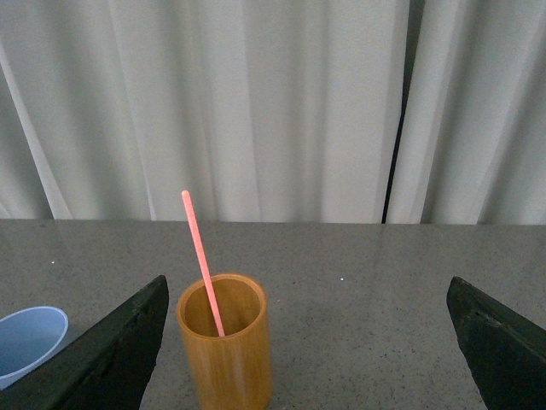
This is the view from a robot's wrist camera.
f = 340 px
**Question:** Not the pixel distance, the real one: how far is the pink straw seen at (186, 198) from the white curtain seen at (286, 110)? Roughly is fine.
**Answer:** Around 31 cm.

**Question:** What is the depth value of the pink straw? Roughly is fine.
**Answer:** The pink straw sits about 31 cm away.

